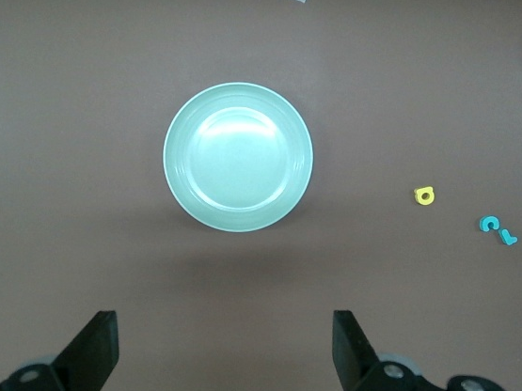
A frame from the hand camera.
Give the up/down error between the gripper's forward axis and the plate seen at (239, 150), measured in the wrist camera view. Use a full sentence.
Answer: In the gripper frame, the vertical correction needed to align with the plate seen at (239, 150) is 0.073 m up.
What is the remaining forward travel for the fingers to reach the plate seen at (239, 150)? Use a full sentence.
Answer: To be level with the plate seen at (239, 150), the gripper must still advance 0.345 m.
